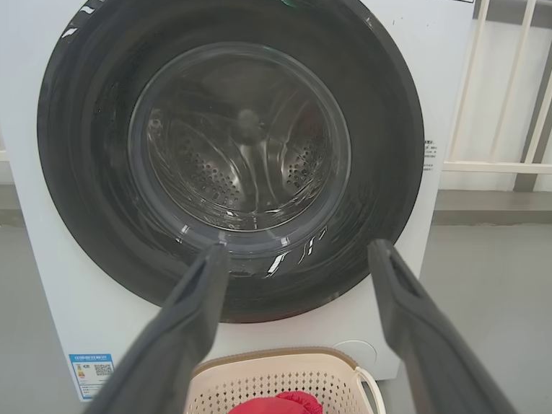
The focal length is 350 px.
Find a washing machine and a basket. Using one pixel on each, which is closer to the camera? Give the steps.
Washing machine: pixel (225, 71), depth: about 46.6 cm
Basket: pixel (234, 379), depth: about 60.7 cm
Comparison: 46.6 < 60.7
Closer: washing machine
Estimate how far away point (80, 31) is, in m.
0.38
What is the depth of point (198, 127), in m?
0.51
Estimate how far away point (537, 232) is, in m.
1.52
